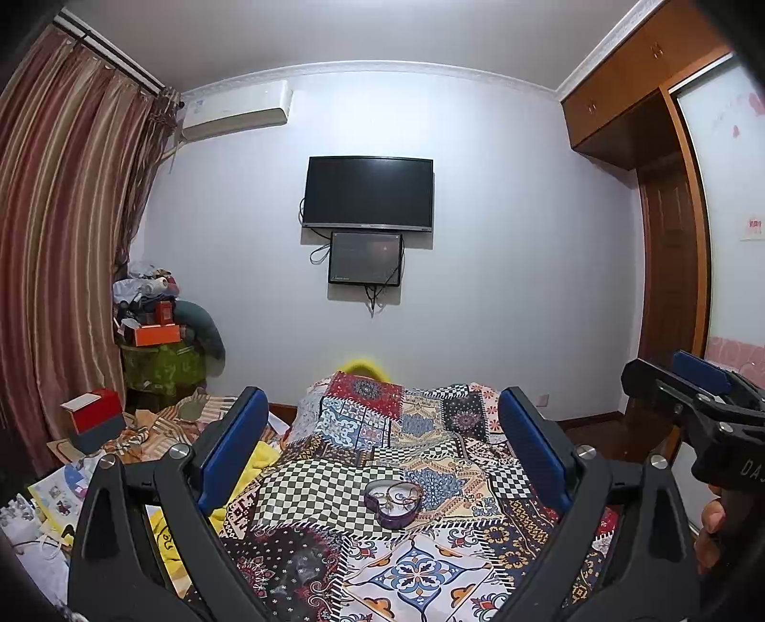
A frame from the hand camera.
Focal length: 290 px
Question: Using depth, how far is the orange box seen at 158,333 from the purple heart-shaped jewelry box seen at 392,502 in feet?
Answer: 4.8ft

Question: What's the length of the vector from the air conditioner seen at 237,112 to the smaller screen seen at 365,258 in feet?
Answer: 4.5ft

Question: What's the z-distance of the dark television from the camera in feet?
Answer: 5.1ft

